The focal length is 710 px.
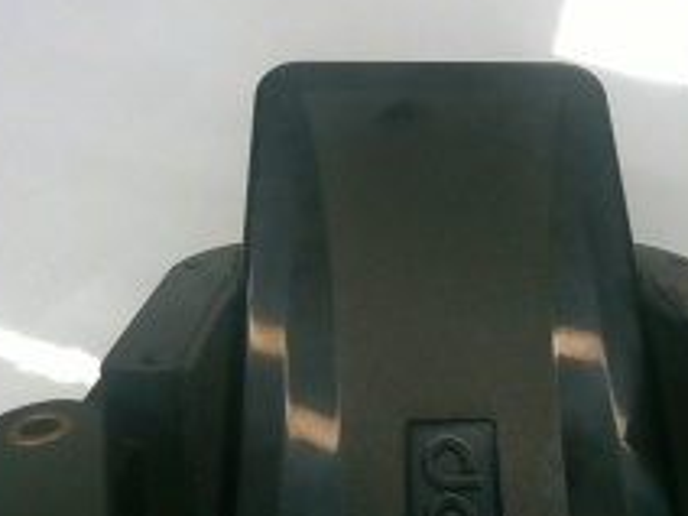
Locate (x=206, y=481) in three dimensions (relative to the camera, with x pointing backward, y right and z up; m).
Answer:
(-0.077, -0.015, -0.025)

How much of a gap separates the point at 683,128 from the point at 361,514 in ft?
0.460

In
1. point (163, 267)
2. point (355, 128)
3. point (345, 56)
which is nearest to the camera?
point (355, 128)

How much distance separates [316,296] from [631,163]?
0.110 meters

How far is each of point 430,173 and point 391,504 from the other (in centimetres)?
4.3

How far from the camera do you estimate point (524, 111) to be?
0.100m

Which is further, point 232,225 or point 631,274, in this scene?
point 232,225

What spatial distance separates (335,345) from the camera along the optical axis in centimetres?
8.3

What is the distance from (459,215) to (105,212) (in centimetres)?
10.1

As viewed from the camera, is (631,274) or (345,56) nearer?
(631,274)

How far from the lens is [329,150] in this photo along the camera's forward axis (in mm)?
98

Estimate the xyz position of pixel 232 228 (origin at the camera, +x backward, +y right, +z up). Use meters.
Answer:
(-0.161, -0.025, 0.006)

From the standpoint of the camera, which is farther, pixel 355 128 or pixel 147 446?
pixel 355 128

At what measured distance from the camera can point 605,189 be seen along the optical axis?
93 mm

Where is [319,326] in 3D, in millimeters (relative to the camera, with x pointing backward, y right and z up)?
(-84, -3, -8)

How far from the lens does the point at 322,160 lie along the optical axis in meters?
0.097

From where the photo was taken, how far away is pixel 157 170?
17.0 cm

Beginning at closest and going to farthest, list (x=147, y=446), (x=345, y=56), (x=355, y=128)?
(x=147, y=446)
(x=355, y=128)
(x=345, y=56)

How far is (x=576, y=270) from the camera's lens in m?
0.087

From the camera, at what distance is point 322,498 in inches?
2.92

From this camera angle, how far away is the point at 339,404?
3.12 inches

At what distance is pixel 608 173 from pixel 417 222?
0.028 m
